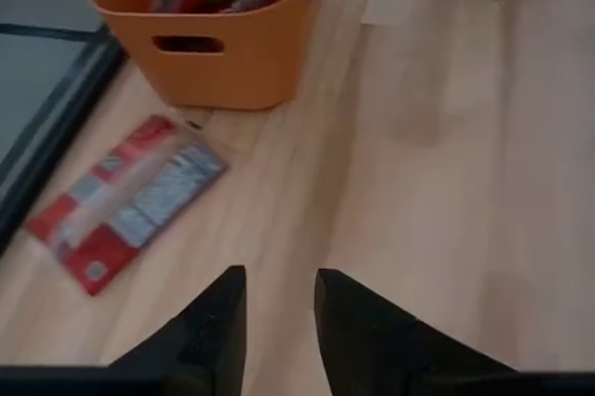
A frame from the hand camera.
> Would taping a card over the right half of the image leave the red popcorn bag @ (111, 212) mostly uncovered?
yes
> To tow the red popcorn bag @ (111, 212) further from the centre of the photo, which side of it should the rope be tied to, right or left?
left
